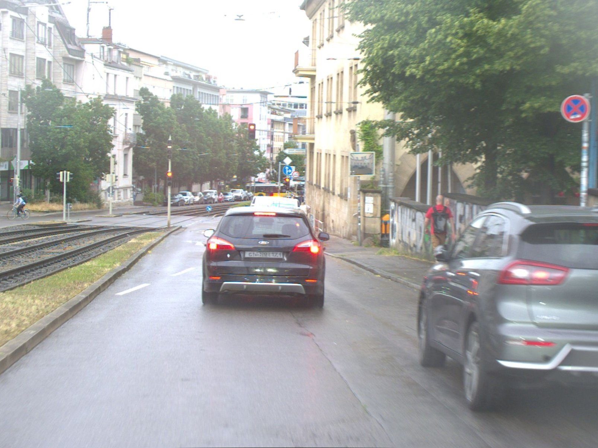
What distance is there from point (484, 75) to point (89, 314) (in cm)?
1016

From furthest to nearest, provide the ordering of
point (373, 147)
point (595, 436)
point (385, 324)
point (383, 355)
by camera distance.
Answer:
point (373, 147)
point (385, 324)
point (383, 355)
point (595, 436)

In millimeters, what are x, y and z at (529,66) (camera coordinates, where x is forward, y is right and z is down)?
(22967, 4111, -2798)

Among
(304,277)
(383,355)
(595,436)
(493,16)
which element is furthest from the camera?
(493,16)

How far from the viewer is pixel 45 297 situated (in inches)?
676

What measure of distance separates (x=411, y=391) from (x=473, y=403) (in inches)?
46.0

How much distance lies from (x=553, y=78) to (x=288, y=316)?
8972 mm

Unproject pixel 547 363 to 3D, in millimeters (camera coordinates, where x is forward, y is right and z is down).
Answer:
(8766, 1694, 943)

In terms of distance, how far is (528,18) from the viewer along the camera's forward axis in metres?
22.6

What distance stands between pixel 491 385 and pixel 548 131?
709 inches

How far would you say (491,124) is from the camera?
1036 inches

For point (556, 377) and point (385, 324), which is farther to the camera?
point (385, 324)

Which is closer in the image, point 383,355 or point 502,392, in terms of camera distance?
point 502,392

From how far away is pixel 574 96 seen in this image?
24.0m

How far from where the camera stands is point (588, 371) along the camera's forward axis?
8.74m

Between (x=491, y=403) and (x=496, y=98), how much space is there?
1740cm

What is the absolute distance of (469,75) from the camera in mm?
23850

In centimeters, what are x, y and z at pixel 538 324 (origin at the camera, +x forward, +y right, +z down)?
(883, 164, 69)

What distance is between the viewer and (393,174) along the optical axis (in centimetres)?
4913

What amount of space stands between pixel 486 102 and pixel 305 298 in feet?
31.1

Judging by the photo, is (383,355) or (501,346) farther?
(383,355)

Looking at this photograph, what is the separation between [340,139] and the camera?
64202mm

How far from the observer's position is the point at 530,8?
81.6 feet
